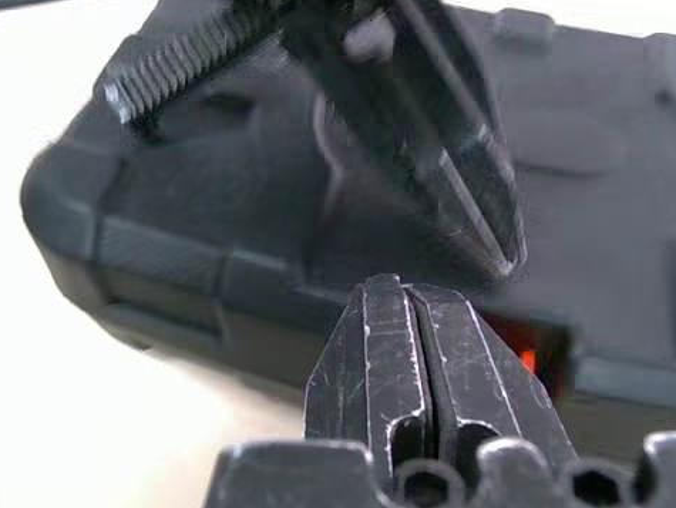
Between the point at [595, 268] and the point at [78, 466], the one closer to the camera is the point at [595, 268].
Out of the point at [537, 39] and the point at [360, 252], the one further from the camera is the point at [537, 39].
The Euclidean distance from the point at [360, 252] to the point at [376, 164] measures 2 cm.
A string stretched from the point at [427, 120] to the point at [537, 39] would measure 9 cm.
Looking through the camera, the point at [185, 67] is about 13 cm away.
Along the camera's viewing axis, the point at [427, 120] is 11 cm out.
